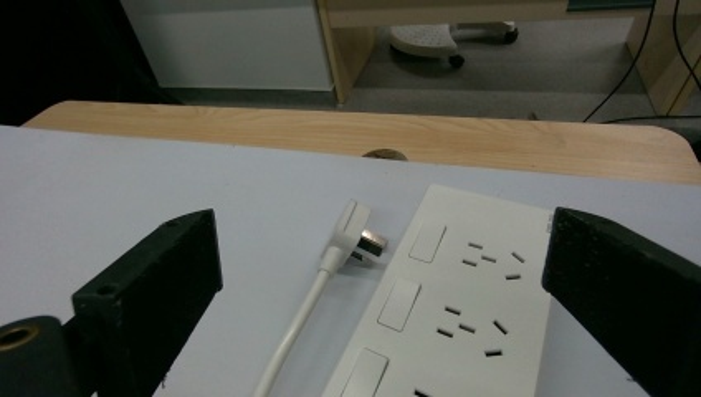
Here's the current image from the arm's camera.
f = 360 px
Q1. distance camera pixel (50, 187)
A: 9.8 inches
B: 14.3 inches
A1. B

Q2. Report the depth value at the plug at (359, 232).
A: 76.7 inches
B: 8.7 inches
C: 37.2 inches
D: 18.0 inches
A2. B

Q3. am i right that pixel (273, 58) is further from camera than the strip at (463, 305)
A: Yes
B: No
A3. A

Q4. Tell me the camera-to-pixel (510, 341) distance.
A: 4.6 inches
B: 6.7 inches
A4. B

